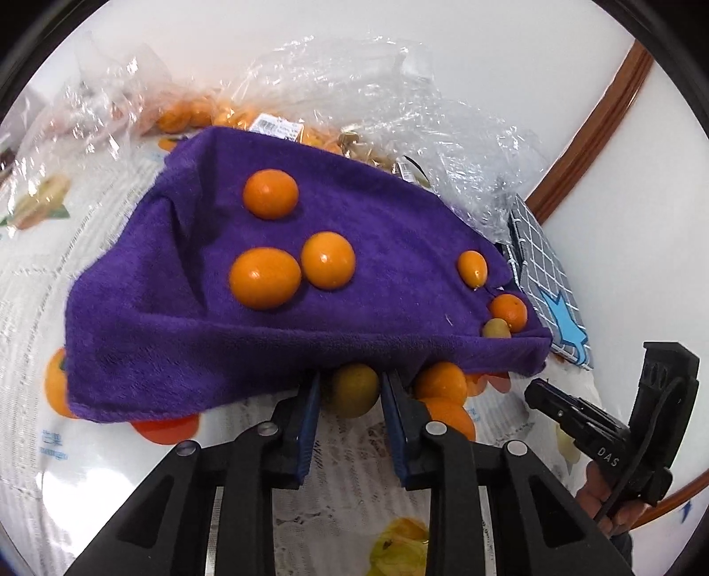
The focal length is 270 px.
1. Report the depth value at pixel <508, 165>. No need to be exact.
It's about 28 cm away.
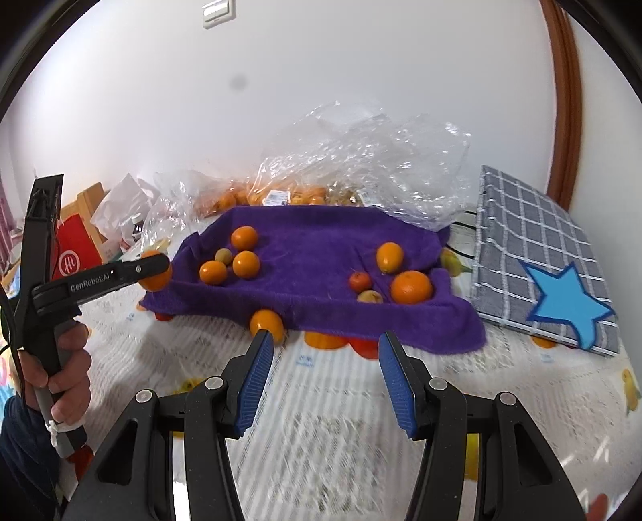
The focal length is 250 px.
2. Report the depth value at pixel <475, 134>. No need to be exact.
It's about 40 cm away.
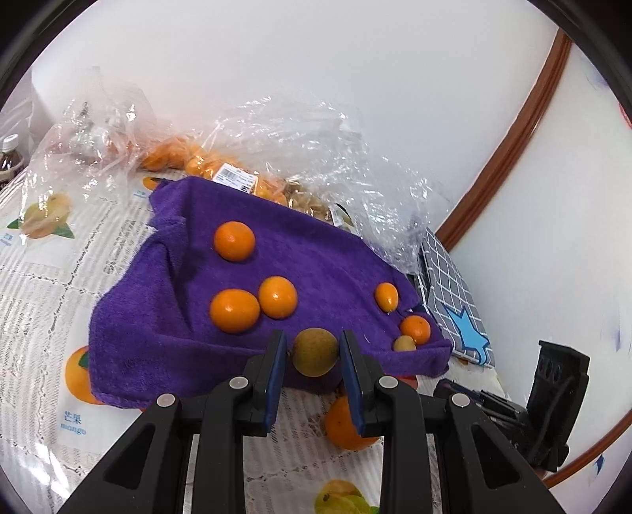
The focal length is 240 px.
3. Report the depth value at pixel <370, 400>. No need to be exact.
It's about 7 cm away.
